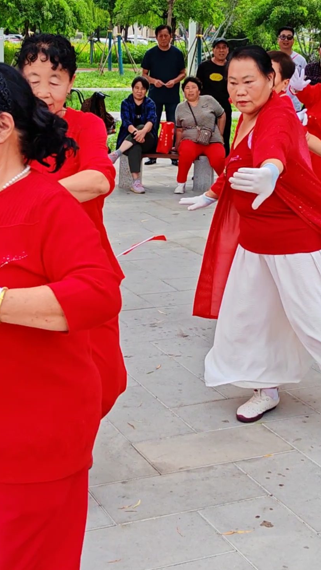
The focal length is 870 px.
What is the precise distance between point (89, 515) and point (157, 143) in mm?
7976

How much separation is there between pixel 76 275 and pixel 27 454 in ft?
1.43

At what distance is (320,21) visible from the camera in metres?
30.2

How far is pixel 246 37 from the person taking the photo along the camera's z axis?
111ft

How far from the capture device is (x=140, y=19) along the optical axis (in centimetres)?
2821

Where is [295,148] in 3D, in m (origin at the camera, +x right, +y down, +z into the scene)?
(0.59, -0.60, 3.79)

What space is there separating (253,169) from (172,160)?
8744 millimetres

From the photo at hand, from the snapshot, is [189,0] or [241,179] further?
[189,0]

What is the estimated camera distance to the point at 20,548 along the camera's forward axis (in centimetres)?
199

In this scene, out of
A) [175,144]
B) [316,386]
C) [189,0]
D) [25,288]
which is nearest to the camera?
[25,288]

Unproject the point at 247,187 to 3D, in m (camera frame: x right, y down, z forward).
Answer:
(0.34, -0.38, 3.36)

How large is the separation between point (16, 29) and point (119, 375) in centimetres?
3128

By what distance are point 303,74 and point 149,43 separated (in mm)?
46867

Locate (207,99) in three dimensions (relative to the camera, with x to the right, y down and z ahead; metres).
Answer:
(0.58, -2.25, 10.48)

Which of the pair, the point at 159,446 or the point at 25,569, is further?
the point at 159,446

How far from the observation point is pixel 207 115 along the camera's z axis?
10.4m

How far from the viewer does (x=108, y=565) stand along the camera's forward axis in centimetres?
302

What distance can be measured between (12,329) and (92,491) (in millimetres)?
1787

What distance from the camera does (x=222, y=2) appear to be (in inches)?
1155

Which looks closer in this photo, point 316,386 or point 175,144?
point 316,386

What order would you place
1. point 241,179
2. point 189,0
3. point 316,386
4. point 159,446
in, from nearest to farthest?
1. point 241,179
2. point 159,446
3. point 316,386
4. point 189,0

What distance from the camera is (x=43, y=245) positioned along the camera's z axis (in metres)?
1.90

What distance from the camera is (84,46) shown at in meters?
30.1
